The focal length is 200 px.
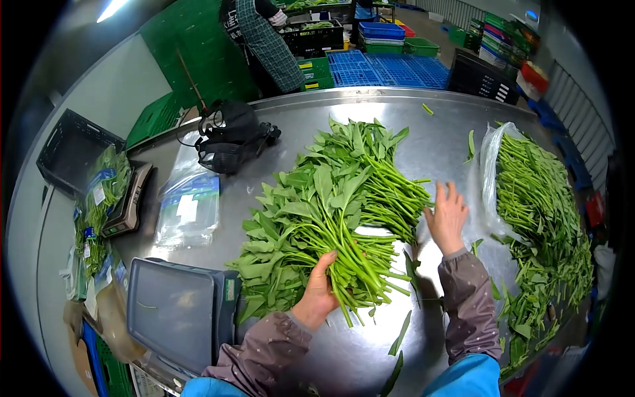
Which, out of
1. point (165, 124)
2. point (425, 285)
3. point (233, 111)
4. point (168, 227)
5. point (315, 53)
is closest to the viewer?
point (425, 285)

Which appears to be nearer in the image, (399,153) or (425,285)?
(425,285)

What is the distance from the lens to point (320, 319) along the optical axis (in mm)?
293

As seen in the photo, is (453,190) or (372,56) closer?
(453,190)

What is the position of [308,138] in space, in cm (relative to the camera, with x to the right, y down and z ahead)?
(-0.9, -21.3, 64.1)

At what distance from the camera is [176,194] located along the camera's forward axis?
0.62 metres

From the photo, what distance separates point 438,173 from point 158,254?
3.042 ft

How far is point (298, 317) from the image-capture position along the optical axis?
29.3cm

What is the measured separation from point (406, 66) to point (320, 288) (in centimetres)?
264.6

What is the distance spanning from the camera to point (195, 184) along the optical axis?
2.011 ft

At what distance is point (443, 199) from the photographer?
337mm

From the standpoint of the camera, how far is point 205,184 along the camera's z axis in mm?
608

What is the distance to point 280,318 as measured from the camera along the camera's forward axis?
0.938 feet

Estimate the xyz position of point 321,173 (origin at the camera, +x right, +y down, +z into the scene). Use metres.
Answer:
(0.020, -0.061, 0.412)

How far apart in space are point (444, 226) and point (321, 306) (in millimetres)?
255

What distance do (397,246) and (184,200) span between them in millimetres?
680

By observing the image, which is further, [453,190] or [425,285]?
[425,285]

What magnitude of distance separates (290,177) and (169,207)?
0.49 meters

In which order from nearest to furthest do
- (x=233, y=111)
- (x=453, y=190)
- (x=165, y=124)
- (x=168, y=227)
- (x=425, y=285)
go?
(x=453, y=190)
(x=425, y=285)
(x=168, y=227)
(x=233, y=111)
(x=165, y=124)

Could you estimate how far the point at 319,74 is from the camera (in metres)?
1.44

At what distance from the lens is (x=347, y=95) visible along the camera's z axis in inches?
27.69

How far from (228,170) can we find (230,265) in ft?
1.06

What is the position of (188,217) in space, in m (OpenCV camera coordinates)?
(-0.396, 0.046, 0.565)
